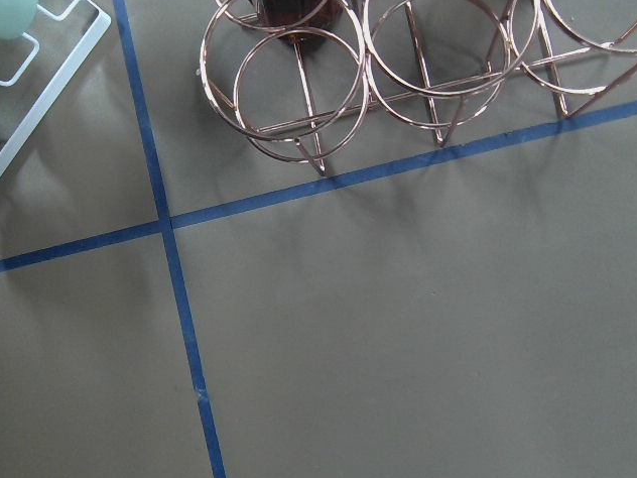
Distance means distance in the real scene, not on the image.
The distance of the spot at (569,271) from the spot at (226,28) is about thirty-one centimetres.
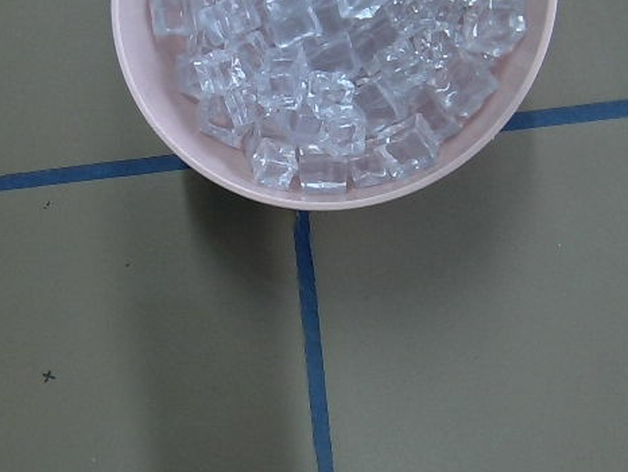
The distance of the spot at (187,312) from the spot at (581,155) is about twenty-five centimetres.
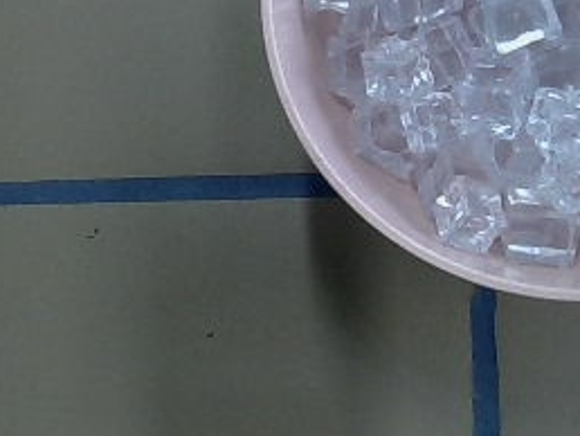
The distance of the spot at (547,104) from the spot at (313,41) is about eight centimetres.
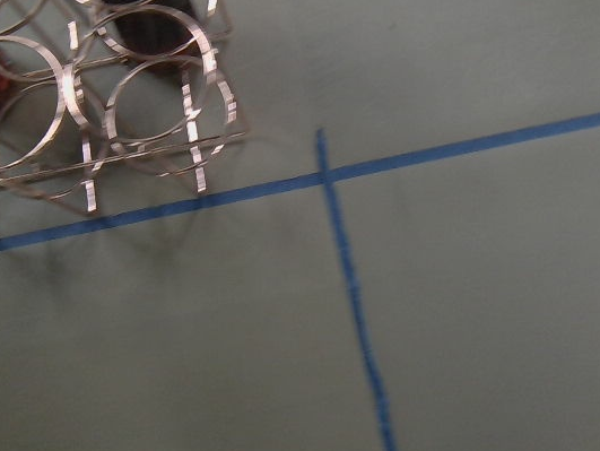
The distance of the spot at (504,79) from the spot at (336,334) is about twenty-three centimetres.
